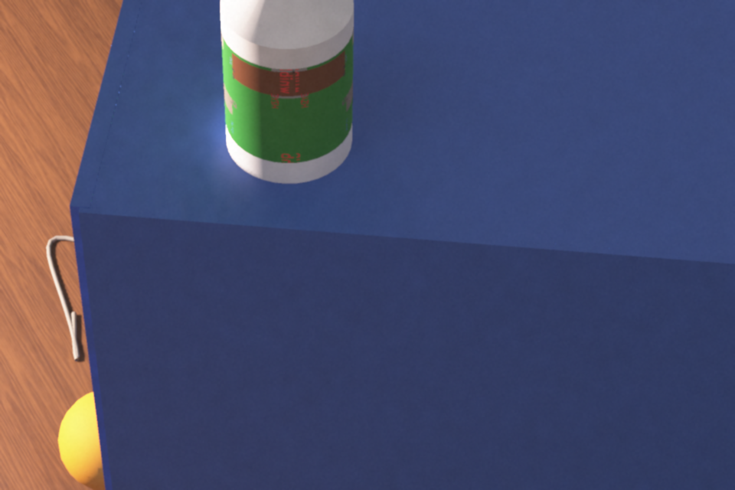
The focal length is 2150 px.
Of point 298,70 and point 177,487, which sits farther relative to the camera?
point 177,487

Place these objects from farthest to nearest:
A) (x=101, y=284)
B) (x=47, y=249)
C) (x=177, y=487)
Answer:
(x=47, y=249), (x=177, y=487), (x=101, y=284)

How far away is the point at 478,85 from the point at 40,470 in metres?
0.588

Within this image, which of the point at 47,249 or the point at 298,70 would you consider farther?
the point at 47,249

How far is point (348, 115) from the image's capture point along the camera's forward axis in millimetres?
1108

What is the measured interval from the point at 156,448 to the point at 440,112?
0.860ft

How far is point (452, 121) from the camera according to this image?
45.13 inches

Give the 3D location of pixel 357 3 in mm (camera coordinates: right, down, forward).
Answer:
(-6, -136, 1210)

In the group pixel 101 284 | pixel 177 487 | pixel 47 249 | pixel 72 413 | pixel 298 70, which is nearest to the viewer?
pixel 298 70

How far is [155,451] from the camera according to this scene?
1.240m

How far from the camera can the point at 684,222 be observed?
1098 millimetres

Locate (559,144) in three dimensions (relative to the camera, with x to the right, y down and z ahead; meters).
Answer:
(0.101, -0.053, 1.136)

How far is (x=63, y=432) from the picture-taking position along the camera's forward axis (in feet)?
5.115

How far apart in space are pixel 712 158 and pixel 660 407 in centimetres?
14.1

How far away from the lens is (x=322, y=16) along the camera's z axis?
41.23 inches

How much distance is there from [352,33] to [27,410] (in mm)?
661

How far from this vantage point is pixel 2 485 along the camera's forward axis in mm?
1591

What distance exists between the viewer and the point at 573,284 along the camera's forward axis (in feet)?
3.615

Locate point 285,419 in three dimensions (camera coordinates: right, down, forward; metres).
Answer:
(-0.046, 0.098, 1.207)

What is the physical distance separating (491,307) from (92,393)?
52.7 centimetres

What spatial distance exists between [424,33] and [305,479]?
26.8cm

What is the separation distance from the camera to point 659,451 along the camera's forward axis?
1196 mm
